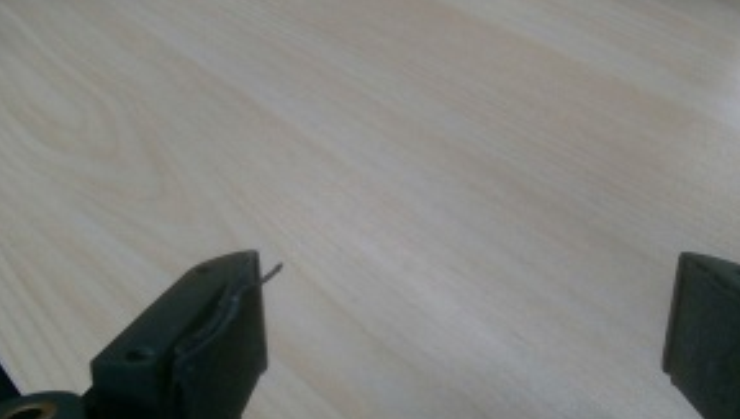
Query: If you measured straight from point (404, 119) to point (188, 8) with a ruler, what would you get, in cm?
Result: 11.6 cm
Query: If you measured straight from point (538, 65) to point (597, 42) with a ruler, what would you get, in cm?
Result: 2.3 cm
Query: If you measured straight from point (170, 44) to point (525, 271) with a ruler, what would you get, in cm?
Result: 16.8 cm
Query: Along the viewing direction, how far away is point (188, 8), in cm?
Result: 24.4 cm
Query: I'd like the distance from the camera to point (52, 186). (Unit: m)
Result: 0.197 m
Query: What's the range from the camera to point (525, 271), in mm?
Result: 148 mm
